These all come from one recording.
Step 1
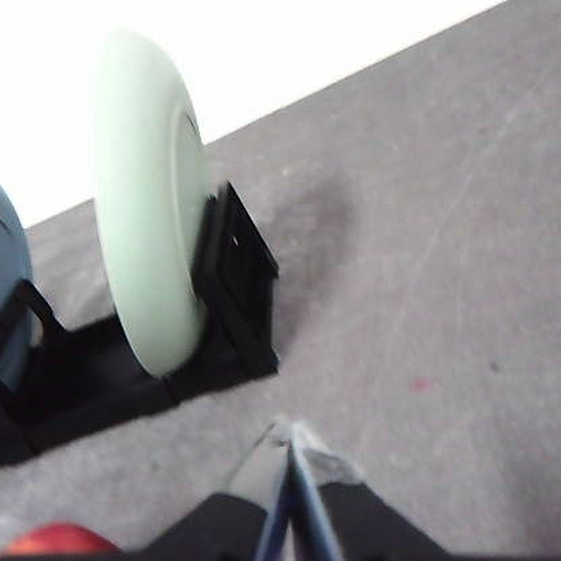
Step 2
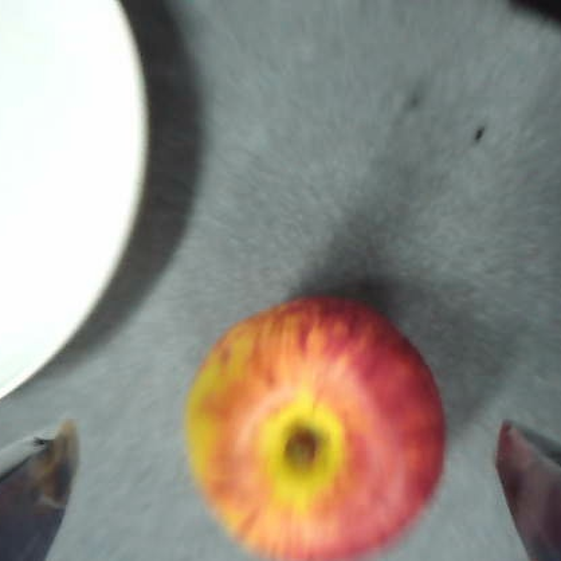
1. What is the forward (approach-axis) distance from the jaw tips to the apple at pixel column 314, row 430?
In the gripper's forward direction, the gap from the tips to the apple at pixel column 314, row 430 measures 14 millimeters.
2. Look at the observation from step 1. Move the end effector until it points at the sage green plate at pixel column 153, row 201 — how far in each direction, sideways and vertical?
Centering the claw on the sage green plate at pixel column 153, row 201 means moving it 65 millimeters to the left and 21 millimeters up.
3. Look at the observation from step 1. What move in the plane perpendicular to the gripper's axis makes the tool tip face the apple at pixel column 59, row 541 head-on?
The sideways and vertical offset from the gripper's axis to the apple at pixel column 59, row 541 is 93 millimeters to the left and 100 millimeters down.
